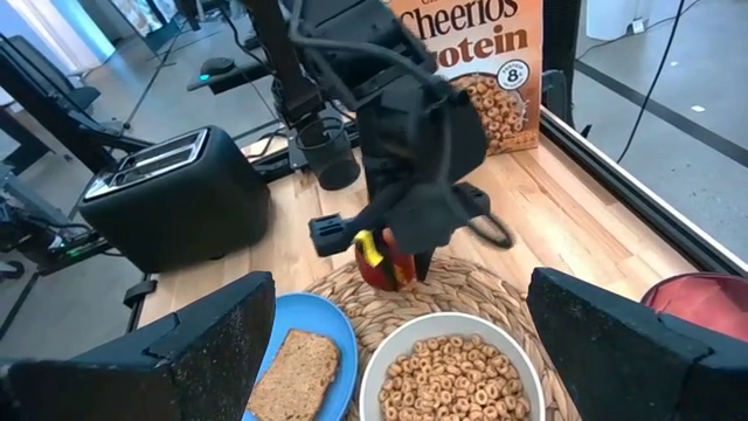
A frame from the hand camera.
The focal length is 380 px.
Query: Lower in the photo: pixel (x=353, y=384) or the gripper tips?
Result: In the photo, pixel (x=353, y=384) appears lower than the gripper tips.
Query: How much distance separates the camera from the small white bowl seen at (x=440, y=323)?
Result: It's about 37.2 cm away.
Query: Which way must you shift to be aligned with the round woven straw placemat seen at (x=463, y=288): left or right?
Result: My answer: right.
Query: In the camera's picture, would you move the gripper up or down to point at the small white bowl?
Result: Move down in the image.
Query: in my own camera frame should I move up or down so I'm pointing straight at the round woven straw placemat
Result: The gripper should go down.
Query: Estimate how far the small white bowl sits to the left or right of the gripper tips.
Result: 5.8 cm to the right, roughly.
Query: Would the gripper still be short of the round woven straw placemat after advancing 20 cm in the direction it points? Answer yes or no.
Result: Yes.
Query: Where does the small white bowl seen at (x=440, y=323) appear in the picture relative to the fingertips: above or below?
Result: The small white bowl seen at (x=440, y=323) appears below the fingertips in the picture.
